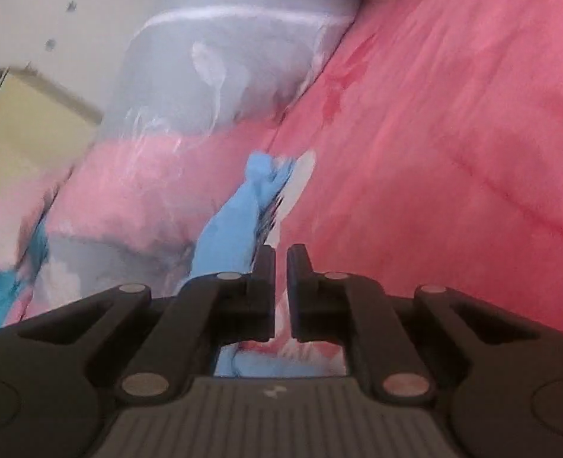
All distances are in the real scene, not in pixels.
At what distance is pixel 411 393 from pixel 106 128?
640 mm

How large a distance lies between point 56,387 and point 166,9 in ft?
1.859

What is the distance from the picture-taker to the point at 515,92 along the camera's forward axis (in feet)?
0.526

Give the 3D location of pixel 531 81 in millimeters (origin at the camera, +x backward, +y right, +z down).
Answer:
(-151, 102, -56)

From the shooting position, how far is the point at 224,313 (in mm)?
96

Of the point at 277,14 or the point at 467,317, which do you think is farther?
the point at 277,14

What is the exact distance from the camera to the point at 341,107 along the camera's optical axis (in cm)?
43.1

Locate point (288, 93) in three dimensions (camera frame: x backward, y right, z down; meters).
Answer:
(-0.578, 0.010, -0.182)

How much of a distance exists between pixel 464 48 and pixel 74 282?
0.613 metres

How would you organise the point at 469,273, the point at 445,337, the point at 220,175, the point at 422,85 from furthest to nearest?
the point at 220,175 → the point at 422,85 → the point at 469,273 → the point at 445,337

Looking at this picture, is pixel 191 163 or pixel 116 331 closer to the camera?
pixel 116 331

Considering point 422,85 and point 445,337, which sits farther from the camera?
point 422,85

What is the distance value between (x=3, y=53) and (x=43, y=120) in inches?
30.50

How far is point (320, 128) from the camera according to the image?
18.28 inches

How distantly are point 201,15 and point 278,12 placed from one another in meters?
0.098

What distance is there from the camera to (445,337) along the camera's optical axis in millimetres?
75

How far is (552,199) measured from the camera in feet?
0.394

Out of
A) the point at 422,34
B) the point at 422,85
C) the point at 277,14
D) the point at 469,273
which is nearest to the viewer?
the point at 469,273

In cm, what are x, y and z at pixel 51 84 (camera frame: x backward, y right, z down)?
(-237.3, -143.4, -84.7)

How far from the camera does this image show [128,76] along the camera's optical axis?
0.569 m

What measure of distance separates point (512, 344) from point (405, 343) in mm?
19

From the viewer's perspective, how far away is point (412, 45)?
319 mm

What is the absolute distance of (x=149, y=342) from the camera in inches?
2.84
